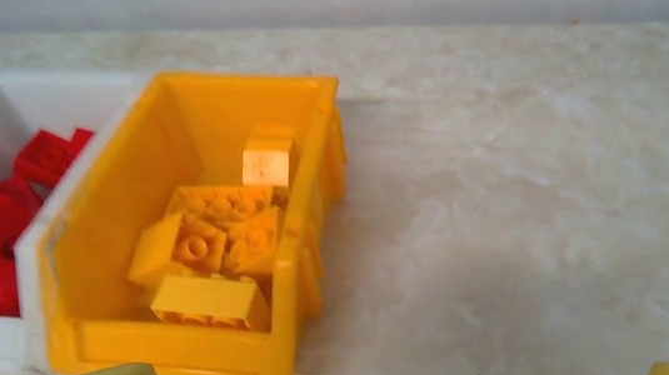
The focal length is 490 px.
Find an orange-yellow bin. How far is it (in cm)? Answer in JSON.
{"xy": [113, 235], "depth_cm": 26.6}
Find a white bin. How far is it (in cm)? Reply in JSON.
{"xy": [13, 329], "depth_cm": 23.5}
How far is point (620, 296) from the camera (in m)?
0.288
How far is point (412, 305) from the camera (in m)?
0.288
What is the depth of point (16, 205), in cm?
29.6
